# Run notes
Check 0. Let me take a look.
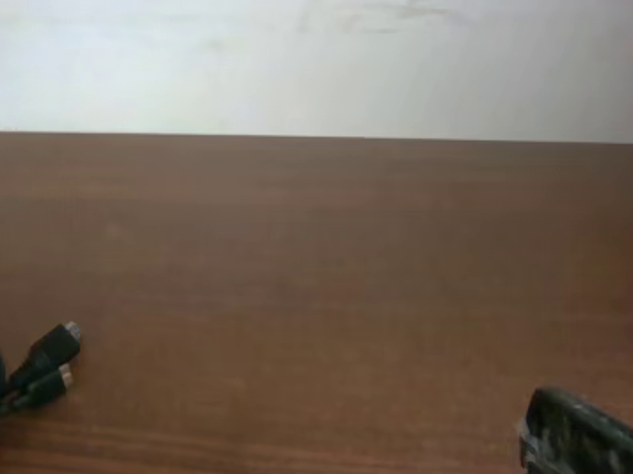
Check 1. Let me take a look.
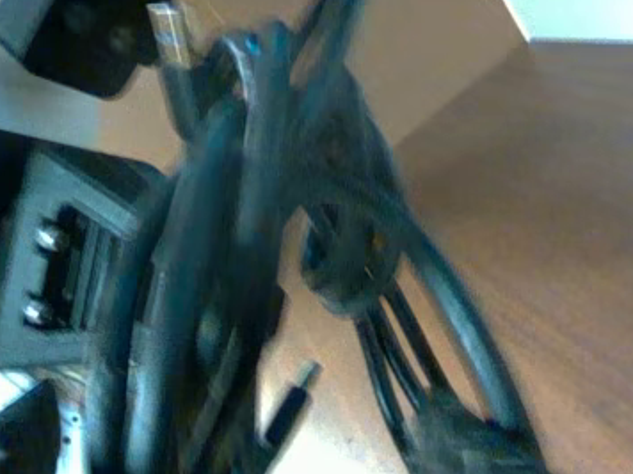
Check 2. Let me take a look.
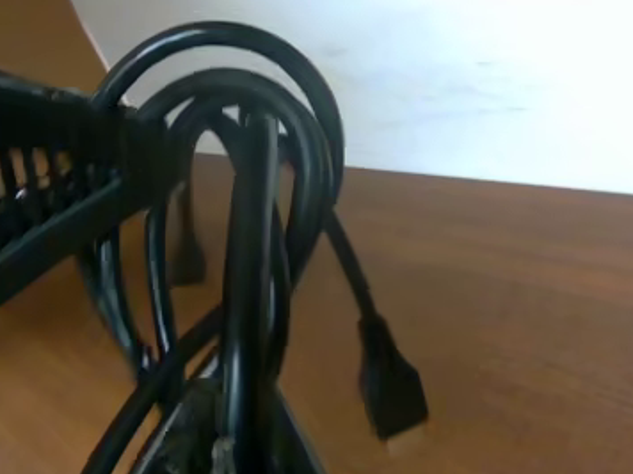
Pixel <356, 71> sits 70.2 centimeters from the camera.
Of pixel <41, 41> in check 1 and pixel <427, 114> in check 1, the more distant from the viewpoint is pixel <427, 114> in check 1.
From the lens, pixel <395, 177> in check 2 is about 76.1 centimeters away.
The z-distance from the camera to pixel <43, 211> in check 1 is 15.2 centimeters.
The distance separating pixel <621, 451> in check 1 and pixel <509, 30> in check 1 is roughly 82.8 centimeters.
